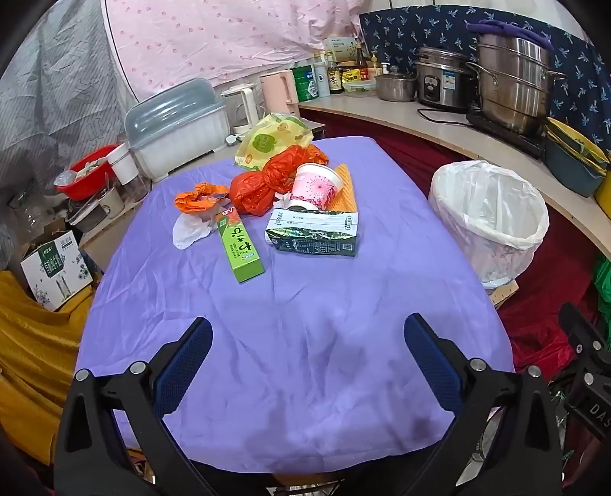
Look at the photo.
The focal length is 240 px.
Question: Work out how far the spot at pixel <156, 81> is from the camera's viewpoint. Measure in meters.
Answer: 0.62 m

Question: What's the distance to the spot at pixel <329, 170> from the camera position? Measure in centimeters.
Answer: 36 cm

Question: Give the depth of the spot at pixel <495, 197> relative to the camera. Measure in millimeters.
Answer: 395 mm

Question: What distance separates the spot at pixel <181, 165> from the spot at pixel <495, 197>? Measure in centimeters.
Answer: 100 cm

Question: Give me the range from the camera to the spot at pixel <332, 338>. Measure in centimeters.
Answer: 24 cm

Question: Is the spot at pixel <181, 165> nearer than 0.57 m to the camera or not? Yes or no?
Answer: no

